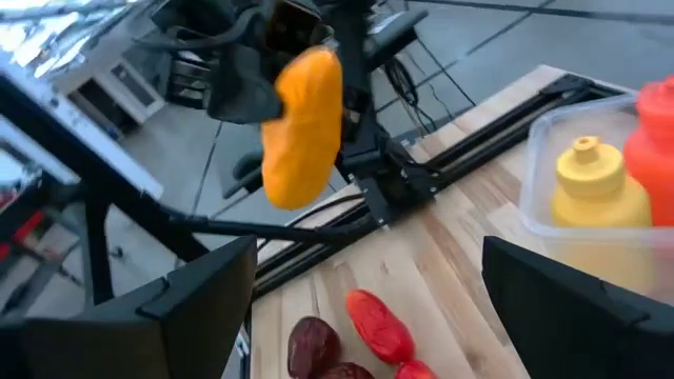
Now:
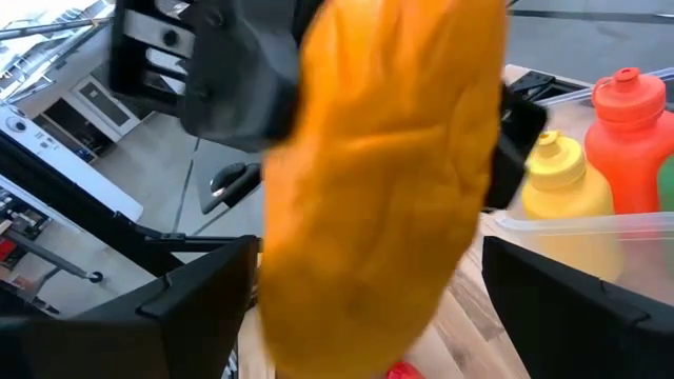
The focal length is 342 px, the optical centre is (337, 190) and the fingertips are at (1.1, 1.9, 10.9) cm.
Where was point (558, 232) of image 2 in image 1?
[590, 241]
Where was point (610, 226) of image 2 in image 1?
[646, 240]
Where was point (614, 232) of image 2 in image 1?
[650, 245]
